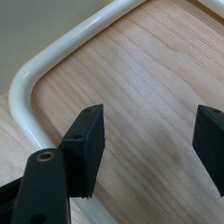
Q1. what's the real distance pixel (181, 119) to pixel (201, 43)
[mm]
A1. 62

Q2. In three-dimensional space, how far apart are pixel (6, 154) and the cream tubular handle at (44, 60)? [mm]
A2. 60

Q3. If you stretched a string from pixel (37, 85) straight to pixel (18, 63), how long would it be? [mm]
A3. 18

Q4. If you stretched a string from pixel (201, 28) straight to pixel (108, 35), how long would it be? [mm]
A4. 70

Q5. Need depth of pixel (6, 154) from the camera. [mm]
A5. 124

